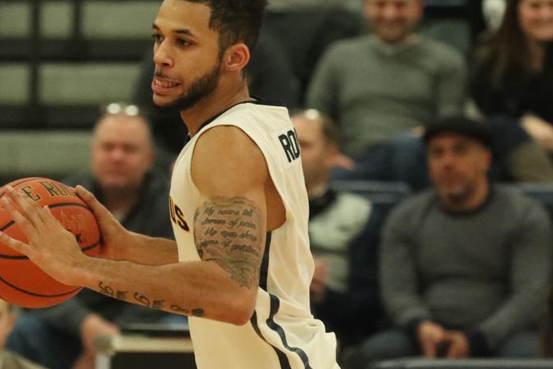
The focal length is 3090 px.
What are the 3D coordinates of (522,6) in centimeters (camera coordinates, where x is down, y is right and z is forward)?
(-87, 120, 1508)

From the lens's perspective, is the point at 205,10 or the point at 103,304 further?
the point at 103,304

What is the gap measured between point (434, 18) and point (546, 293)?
536 cm

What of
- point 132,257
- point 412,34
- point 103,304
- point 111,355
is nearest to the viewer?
point 132,257

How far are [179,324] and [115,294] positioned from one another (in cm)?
469

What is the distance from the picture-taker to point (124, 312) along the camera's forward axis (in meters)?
13.3

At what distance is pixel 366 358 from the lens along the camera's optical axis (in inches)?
500

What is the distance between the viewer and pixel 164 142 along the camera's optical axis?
1532cm

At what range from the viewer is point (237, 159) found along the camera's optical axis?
6876mm

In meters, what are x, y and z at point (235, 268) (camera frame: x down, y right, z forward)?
(0.18, -0.09, 6.62)

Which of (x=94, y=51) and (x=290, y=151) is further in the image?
(x=94, y=51)

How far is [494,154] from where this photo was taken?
14736 millimetres

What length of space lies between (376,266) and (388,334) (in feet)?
3.62

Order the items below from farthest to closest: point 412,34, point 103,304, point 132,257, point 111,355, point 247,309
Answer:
point 412,34 > point 103,304 > point 111,355 > point 132,257 > point 247,309

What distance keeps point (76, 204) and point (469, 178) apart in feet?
19.3

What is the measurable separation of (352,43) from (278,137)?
28.7ft

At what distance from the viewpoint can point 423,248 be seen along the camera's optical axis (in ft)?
43.8

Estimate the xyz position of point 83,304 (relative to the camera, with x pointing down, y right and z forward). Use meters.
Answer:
(0.52, -0.83, 13.39)

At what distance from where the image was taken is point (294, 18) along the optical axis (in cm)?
1698

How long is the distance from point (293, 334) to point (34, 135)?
9446mm

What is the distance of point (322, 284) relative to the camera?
13228 millimetres

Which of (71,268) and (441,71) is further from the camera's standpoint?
(441,71)

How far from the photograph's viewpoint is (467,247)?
13.2 metres
